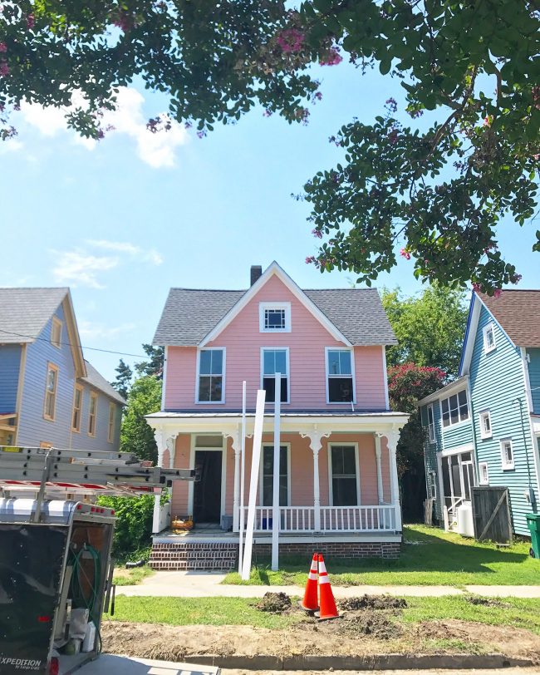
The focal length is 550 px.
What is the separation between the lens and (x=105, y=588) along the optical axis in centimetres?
534

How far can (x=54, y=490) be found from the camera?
5.59 m

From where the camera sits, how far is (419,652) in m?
5.96

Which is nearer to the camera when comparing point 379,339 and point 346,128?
point 346,128

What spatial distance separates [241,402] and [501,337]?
28.7ft

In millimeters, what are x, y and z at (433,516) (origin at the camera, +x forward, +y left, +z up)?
(23688, -7007, -7684)

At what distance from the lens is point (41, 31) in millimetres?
6402

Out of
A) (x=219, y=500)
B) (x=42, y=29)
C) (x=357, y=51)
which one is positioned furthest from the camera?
(x=219, y=500)

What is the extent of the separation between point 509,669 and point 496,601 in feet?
9.90

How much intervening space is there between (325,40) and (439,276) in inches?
138

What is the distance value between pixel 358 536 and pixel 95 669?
9.67 metres

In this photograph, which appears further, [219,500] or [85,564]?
[219,500]

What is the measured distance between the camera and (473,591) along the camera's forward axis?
9.71m

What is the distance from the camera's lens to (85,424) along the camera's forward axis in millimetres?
23922

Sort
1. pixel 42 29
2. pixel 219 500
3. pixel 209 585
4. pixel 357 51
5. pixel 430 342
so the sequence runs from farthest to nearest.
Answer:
pixel 430 342 → pixel 219 500 → pixel 209 585 → pixel 42 29 → pixel 357 51

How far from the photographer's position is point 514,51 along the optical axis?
4082mm

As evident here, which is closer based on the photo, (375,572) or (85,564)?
(85,564)

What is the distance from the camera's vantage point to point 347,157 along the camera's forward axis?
739cm

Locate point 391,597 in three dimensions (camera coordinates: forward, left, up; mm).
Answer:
(8664, -1911, -4076)

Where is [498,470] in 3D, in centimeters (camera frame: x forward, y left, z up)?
(1817, -751, -439)

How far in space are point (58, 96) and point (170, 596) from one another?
25.7ft

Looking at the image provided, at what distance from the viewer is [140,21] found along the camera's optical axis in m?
5.95

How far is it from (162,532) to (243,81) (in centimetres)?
1158
